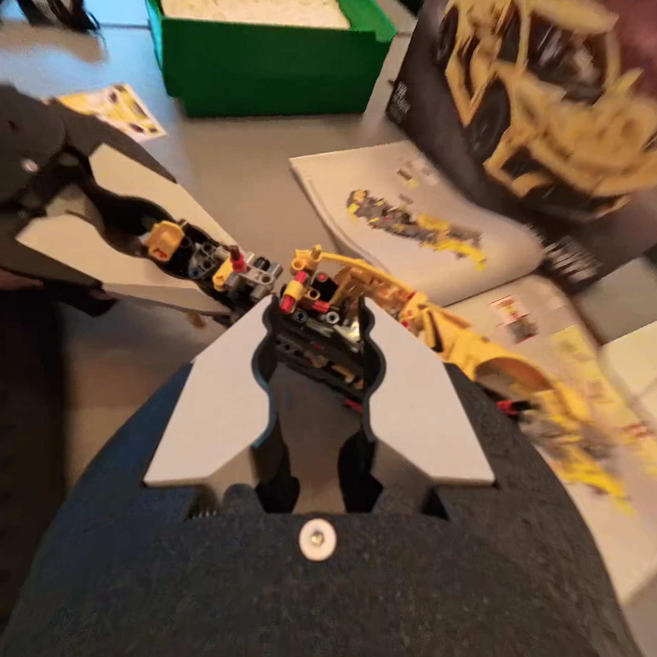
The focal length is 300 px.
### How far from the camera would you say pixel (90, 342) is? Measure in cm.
Depth: 25cm.

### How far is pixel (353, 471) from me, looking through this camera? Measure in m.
About 0.24m from the camera.

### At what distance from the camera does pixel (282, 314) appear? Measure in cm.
The depth is 15cm.

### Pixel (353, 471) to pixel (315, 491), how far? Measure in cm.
3cm or so.

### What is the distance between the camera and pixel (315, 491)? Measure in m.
About 0.23m from the camera.

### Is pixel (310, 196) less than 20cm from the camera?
Nope

